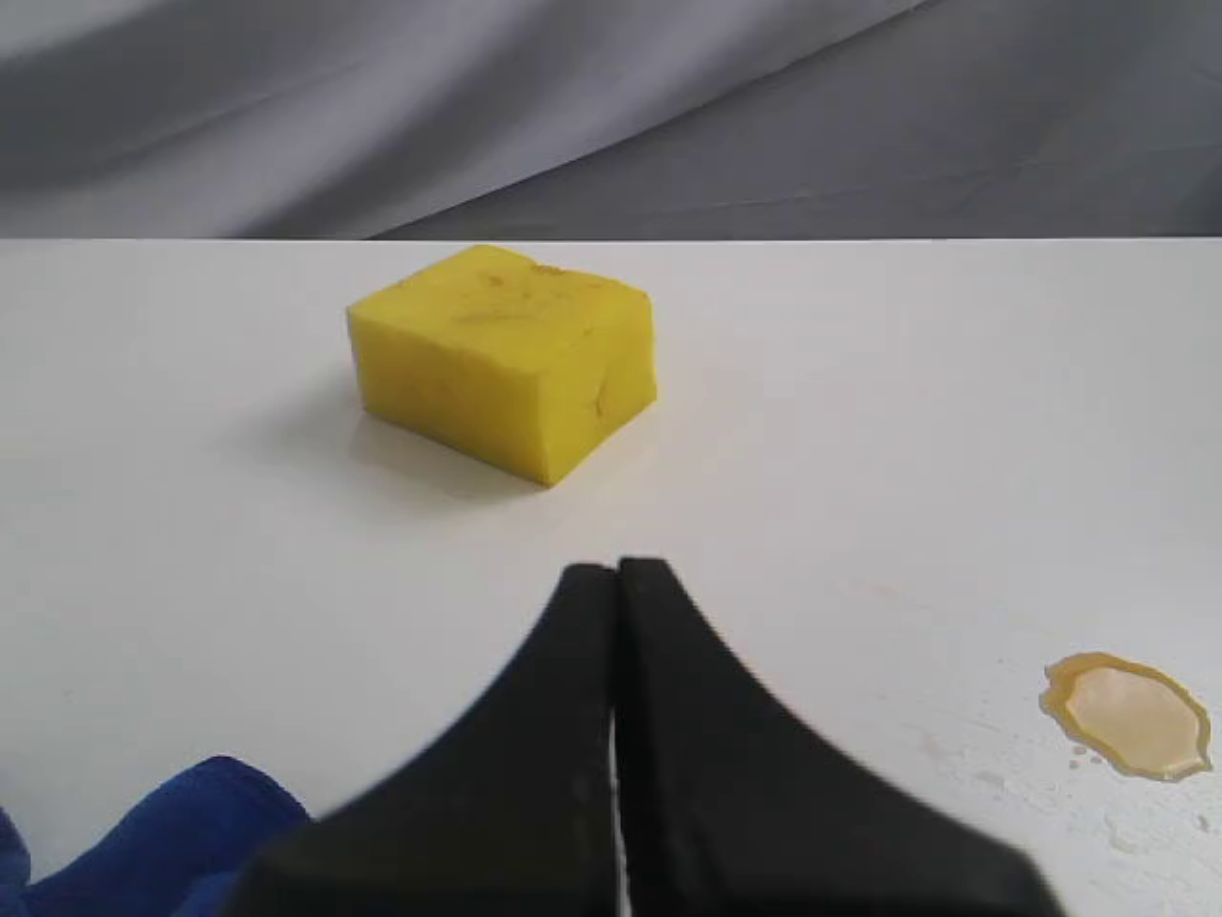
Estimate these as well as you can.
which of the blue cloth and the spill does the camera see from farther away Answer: spill
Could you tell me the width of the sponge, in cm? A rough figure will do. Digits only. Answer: 15
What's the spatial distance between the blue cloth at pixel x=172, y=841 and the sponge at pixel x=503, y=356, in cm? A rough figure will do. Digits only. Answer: 23
